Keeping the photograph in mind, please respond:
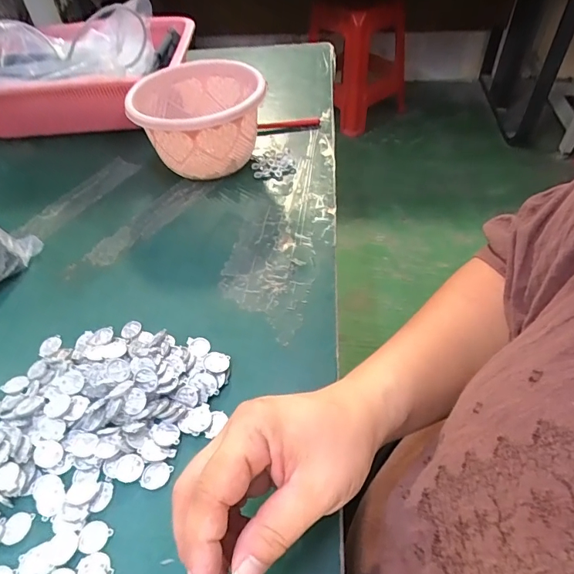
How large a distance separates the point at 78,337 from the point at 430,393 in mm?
280

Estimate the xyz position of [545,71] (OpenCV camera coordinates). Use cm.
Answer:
(109.7, -91.6, 182.2)

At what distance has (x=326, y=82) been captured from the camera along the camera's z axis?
0.61 m

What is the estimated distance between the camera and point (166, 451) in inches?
11.19

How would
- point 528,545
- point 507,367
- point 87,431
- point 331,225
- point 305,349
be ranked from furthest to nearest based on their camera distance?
point 331,225 > point 305,349 > point 87,431 > point 507,367 > point 528,545

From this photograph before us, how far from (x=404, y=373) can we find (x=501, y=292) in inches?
4.03

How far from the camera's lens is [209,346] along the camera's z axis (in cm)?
33.9

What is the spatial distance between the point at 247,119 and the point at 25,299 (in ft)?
0.90

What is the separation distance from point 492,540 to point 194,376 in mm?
212

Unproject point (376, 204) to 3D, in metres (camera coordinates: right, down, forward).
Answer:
(0.336, -0.313, 1.619)

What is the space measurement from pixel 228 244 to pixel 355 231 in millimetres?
1108

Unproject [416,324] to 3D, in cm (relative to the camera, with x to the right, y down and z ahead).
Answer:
(8.9, 2.6, 29.6)

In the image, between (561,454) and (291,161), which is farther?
(291,161)

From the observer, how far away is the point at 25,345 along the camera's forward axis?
1.193ft

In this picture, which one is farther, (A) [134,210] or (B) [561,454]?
(A) [134,210]

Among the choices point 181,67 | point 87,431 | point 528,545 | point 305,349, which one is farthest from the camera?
point 181,67

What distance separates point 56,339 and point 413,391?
0.938 ft

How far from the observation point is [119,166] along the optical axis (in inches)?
20.38

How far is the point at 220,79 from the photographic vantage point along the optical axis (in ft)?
1.63

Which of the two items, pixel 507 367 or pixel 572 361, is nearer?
pixel 572 361

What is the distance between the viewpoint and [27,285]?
404 mm

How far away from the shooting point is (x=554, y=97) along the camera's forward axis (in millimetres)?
1741

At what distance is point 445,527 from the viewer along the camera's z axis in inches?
7.56
